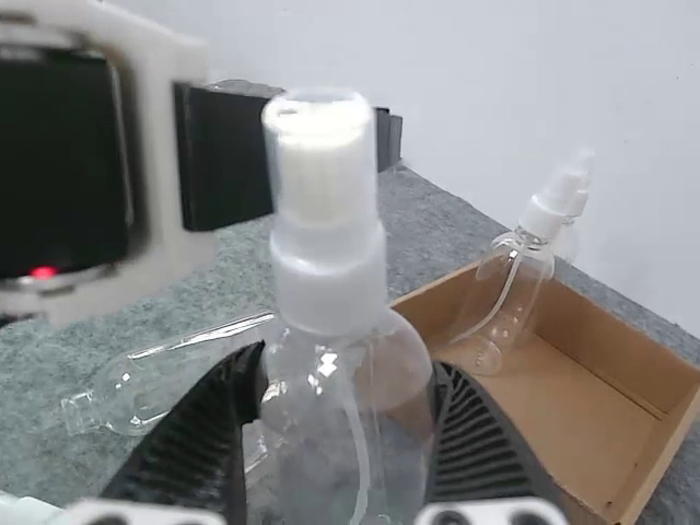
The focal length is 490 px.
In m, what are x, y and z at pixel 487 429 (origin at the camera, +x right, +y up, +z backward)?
(0.025, -0.032, -0.096)

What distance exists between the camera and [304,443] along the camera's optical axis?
4.42 inches

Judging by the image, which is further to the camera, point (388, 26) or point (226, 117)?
point (388, 26)

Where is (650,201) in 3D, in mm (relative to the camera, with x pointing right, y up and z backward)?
(249, 54, -426)

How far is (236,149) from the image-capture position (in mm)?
91

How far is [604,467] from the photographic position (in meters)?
0.296

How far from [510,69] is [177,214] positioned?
1.521ft

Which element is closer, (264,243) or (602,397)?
(602,397)

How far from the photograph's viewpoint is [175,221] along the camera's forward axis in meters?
0.090

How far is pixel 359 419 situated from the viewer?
0.107 m

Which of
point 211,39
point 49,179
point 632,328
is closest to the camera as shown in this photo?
point 49,179

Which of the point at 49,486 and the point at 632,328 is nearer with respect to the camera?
the point at 49,486

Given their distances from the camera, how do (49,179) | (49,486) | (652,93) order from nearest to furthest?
(49,179)
(49,486)
(652,93)

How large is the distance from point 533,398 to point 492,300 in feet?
0.238

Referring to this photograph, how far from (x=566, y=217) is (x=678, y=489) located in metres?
0.184

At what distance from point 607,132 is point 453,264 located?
0.175m

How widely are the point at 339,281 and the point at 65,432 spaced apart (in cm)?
22.9

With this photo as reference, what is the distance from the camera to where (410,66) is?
559 millimetres

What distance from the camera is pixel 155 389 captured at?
0.280 m

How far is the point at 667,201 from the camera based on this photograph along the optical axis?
416mm

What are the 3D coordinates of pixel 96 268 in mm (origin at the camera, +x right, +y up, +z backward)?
(-45, -1, -84)

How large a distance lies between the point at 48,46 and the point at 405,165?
0.550 metres

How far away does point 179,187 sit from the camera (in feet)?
0.290
